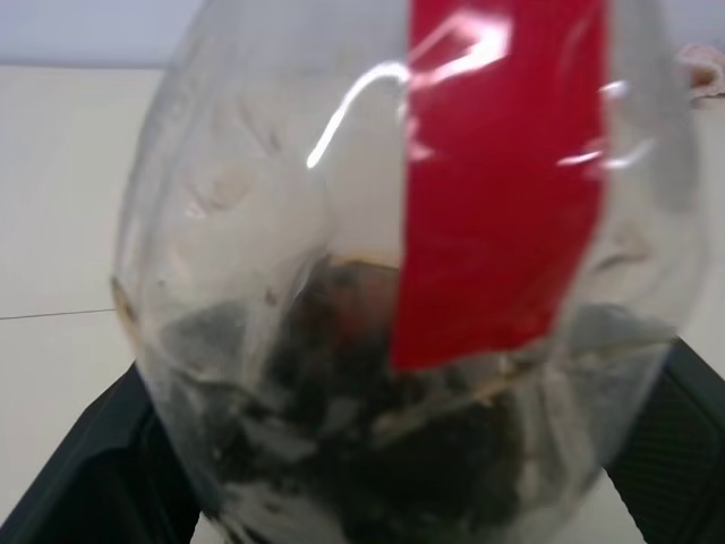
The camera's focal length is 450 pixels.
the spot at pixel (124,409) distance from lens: 6.4 centimetres
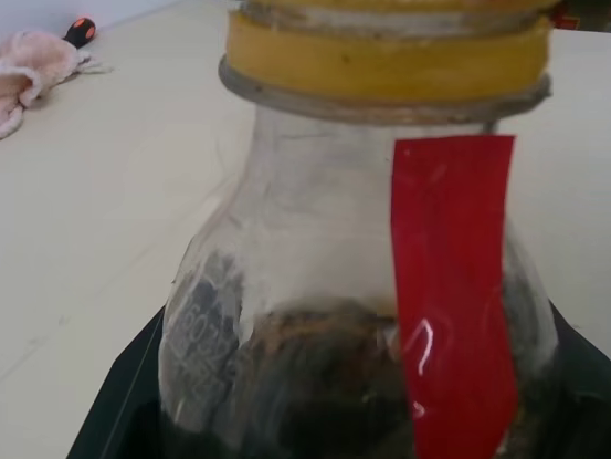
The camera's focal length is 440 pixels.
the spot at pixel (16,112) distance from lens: 39.7 centimetres
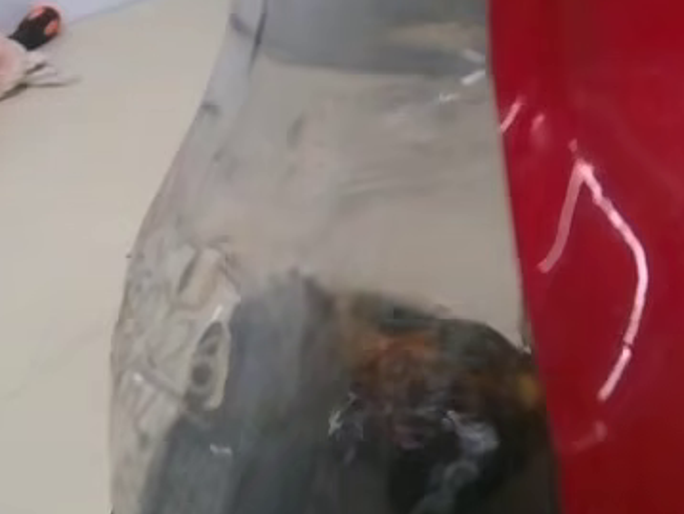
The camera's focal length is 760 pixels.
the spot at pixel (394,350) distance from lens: 12.8 centimetres
